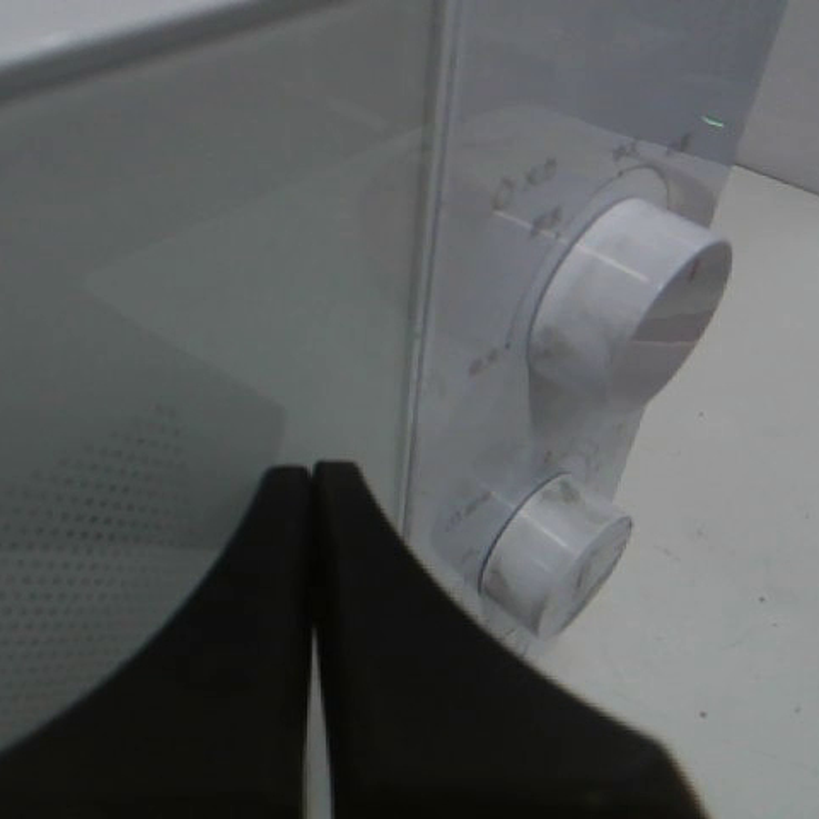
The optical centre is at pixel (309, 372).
### Using the camera axes x forward, y left, z up, what are the x, y, z coordinates of the round button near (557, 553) in metres?
(0.187, -0.055, -0.040)

